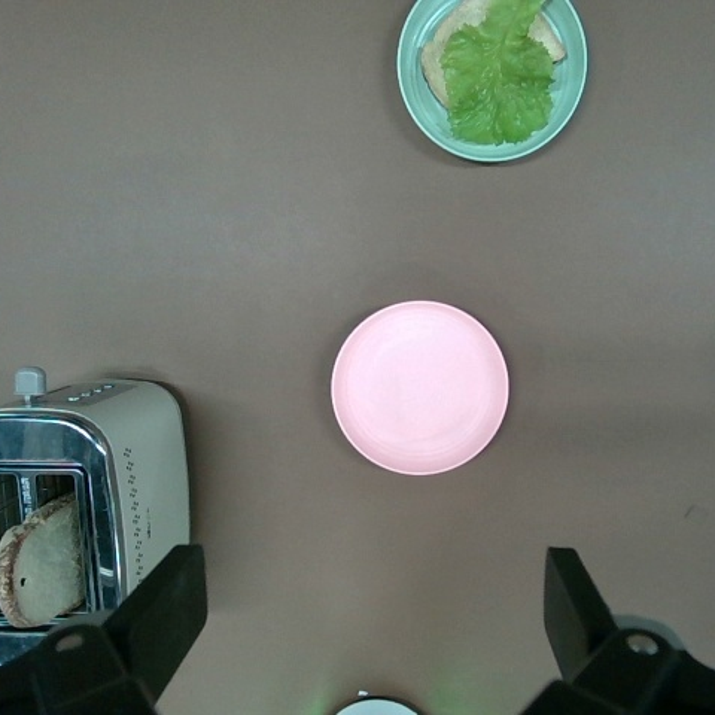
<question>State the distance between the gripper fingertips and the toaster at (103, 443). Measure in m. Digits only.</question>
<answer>0.435</answer>
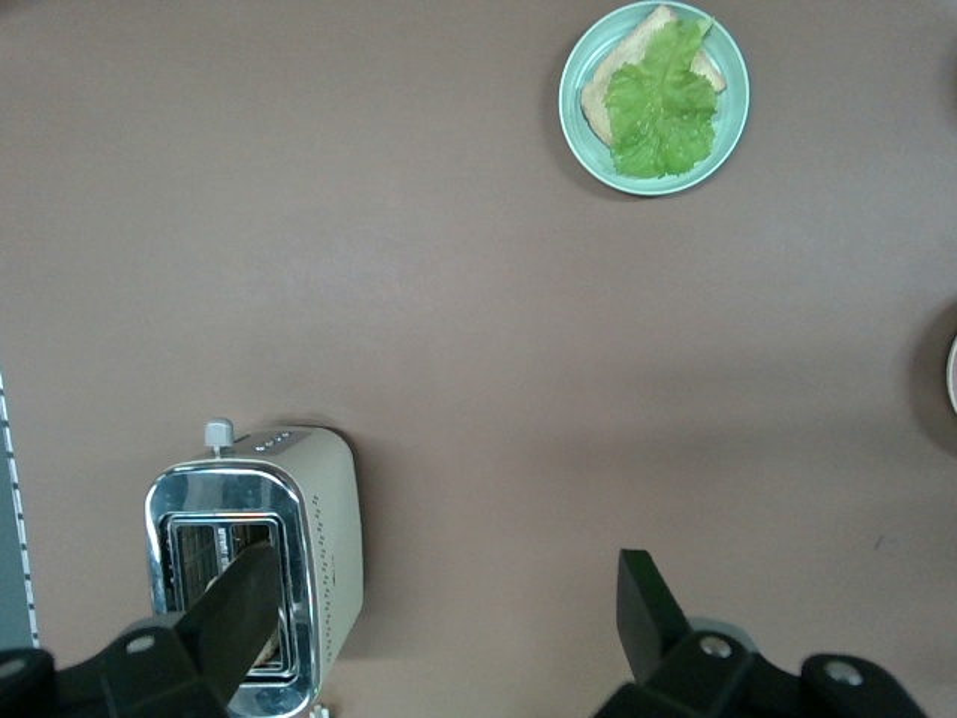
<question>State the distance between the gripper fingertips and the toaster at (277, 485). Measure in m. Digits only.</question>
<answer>0.391</answer>
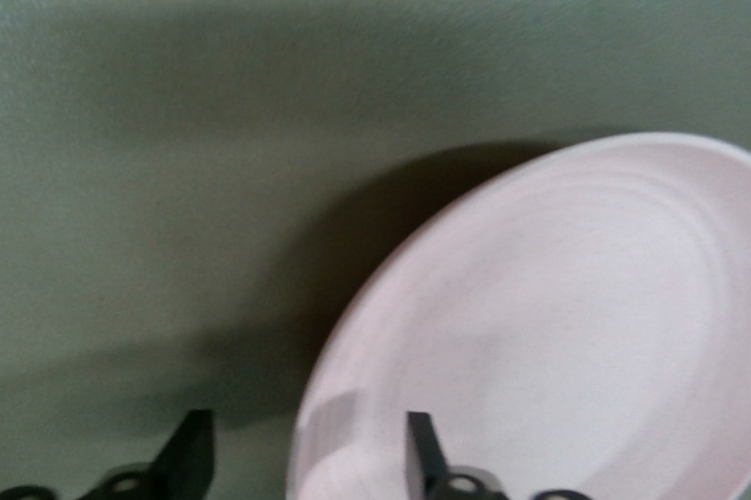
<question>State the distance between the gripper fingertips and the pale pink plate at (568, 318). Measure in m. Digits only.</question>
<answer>0.102</answer>
